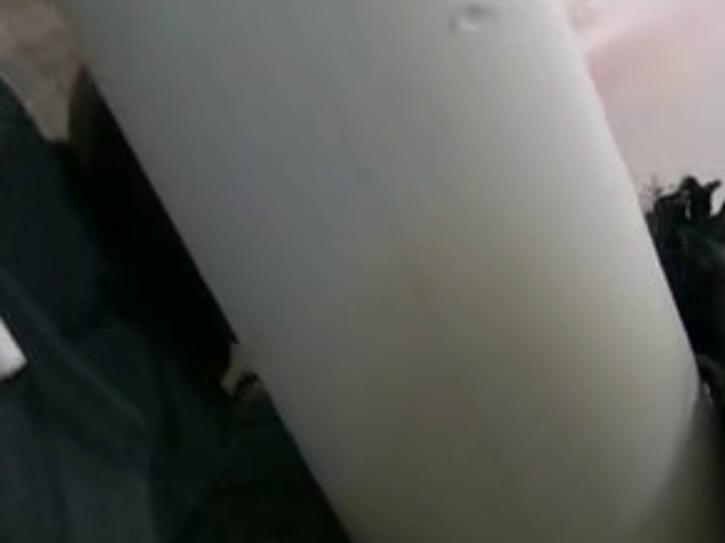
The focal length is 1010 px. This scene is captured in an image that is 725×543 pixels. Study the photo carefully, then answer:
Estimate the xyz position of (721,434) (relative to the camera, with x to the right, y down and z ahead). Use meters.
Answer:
(0.025, 0.011, 0.070)

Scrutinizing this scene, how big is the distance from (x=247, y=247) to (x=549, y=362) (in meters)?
0.019

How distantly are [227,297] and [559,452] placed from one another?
2.3cm

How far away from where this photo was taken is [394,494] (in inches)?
2.55

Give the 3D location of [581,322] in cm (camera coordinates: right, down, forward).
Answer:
(1.3, 0.3, 6.0)

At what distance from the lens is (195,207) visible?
62 mm

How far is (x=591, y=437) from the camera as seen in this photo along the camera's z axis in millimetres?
62

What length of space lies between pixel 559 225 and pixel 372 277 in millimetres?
11

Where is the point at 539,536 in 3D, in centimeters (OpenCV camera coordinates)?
(1.1, 1.6, 6.4)

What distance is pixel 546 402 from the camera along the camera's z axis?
6.1 centimetres

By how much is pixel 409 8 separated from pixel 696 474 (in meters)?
0.036

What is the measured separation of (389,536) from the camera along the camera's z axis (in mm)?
67

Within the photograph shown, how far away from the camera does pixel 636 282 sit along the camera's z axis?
63mm

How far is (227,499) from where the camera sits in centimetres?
7.3

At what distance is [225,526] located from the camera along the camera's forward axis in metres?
0.071

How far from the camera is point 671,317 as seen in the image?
0.066m
